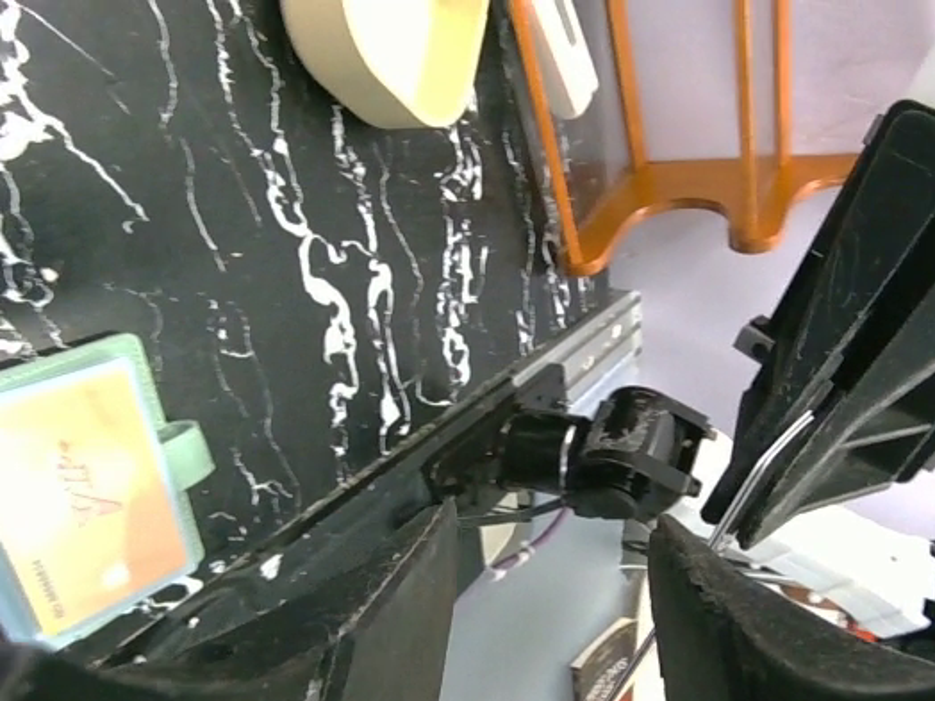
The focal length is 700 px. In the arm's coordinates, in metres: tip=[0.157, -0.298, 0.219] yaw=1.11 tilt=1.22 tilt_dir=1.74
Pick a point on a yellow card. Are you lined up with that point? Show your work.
Yellow card: at (90, 518)
Where the gripper would land if lowered vertically: (15, 421)
Error right in the image: about 0.016 m
Error up in the image: about -0.040 m
Image right, in the arm's axes = (cos(yaw), sin(yaw)) = (cos(1.11), sin(1.11)) = (0.445, 0.896)
Image up, in the arm's axes = (-sin(yaw), cos(yaw)) = (-0.896, 0.445)
Move = error right * image right + error up * image up = 0.016 * (0.445, 0.896) + (-0.040) * (-0.896, 0.445) = (0.043, -0.003) m
Goal = tip + move = (0.157, -0.298) + (0.043, -0.003) = (0.200, -0.301) m
Distance to move = sqrt(0.043^2 + (-0.003)^2) = 0.043 m
Lined up (within 0.02 m)? 0.043 >= 0.02, so no
